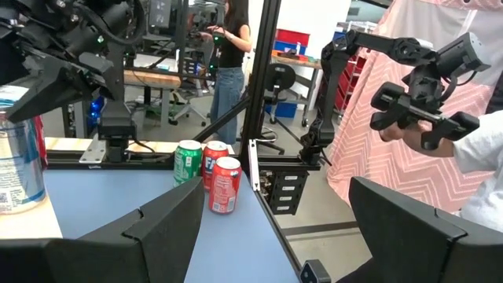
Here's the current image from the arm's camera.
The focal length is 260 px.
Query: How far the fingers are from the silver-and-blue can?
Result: 33.4 cm
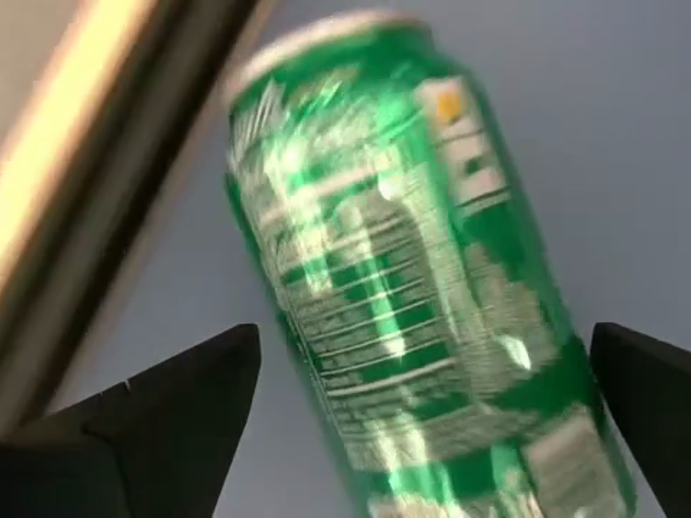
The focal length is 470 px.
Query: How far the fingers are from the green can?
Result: 4.3 cm
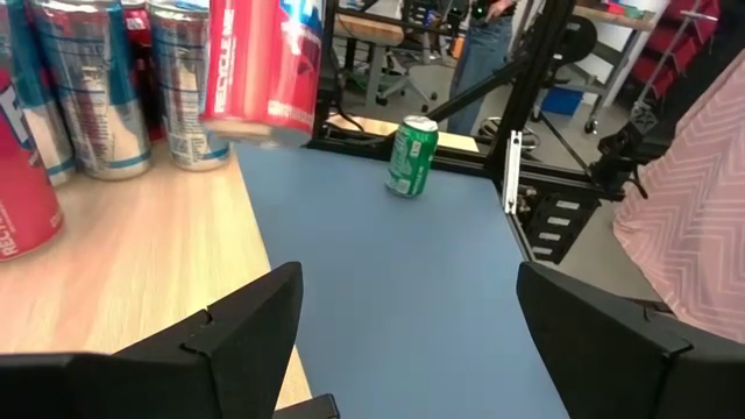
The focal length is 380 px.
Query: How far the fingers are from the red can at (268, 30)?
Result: 17.1 cm
